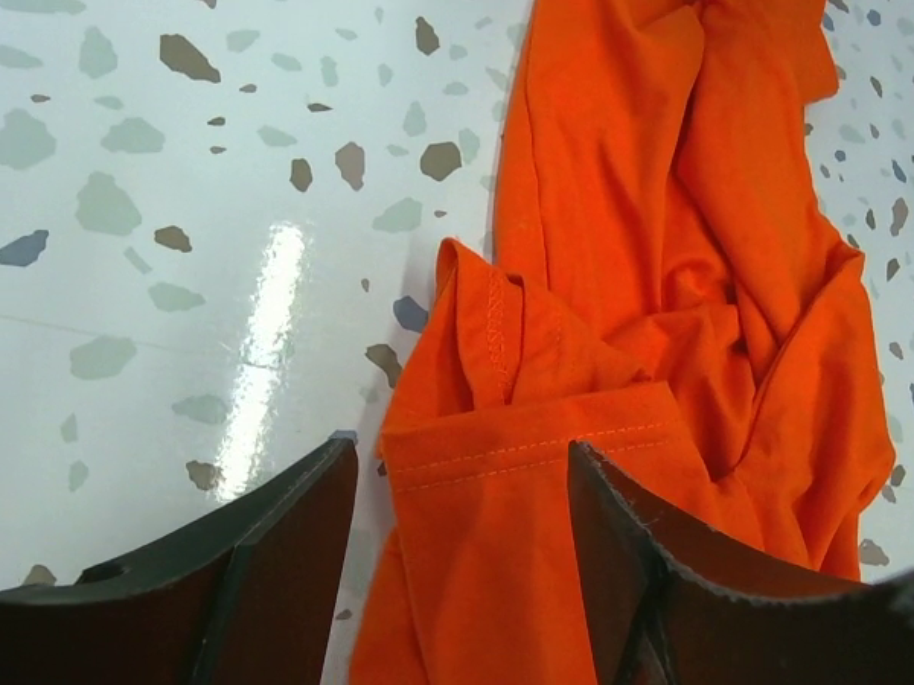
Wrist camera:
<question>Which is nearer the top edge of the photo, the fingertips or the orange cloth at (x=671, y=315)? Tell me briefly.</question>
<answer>The orange cloth at (x=671, y=315) is closer to the top edge than the fingertips.</answer>
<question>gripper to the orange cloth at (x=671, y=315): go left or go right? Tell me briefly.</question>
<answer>Hmm, right.</answer>
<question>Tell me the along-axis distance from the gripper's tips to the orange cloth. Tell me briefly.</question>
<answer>Close to 98 millimetres.</answer>
